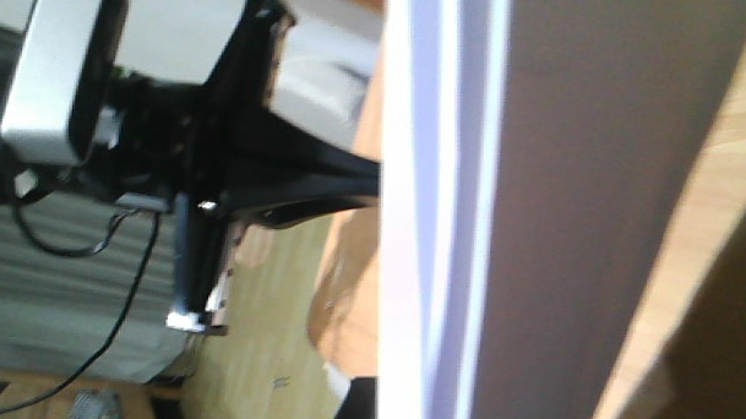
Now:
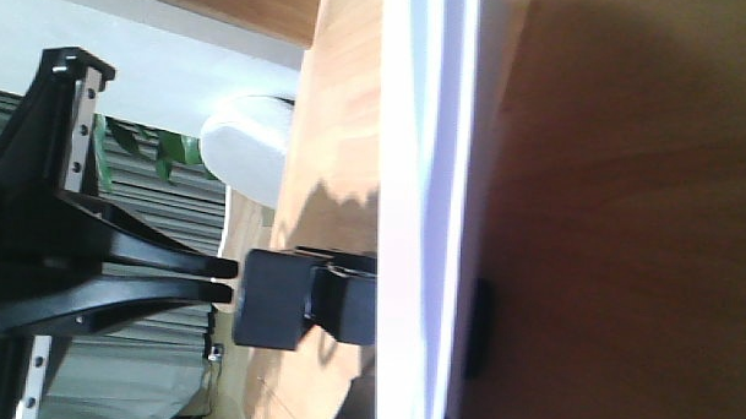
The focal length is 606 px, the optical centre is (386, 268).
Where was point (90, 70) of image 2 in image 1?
[283, 17]
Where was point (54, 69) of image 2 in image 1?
[257, 14]
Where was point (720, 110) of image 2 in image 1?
out of view
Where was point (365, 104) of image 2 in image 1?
hidden
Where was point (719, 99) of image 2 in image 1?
out of view
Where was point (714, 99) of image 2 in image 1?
out of view
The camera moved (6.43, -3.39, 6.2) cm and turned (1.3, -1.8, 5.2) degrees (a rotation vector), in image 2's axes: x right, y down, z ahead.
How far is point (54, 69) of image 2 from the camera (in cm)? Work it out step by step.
Match in image 1: (257, 14)
Lens distortion: small
With the camera's turn undone = (257, 14) rotated by (-1.3, 1.8, -5.2) degrees = (256, 43)
Parallax in x = 256 - 54 = 202 px
Pixels from centre = 256 - 386 = -130 px
Depth = (focal length * move right - pixels from centre * move ahead) / parallax = (606 * 6.43 - (-130) * 6.2) / 202 = (3896.58 - (-806)) / 202 = 4702.58 / 202 = 23.3 cm
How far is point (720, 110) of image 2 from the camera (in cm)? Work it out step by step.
Match in image 1: out of view, so can't triangulate
Estimated depth ≈ 15.0 cm
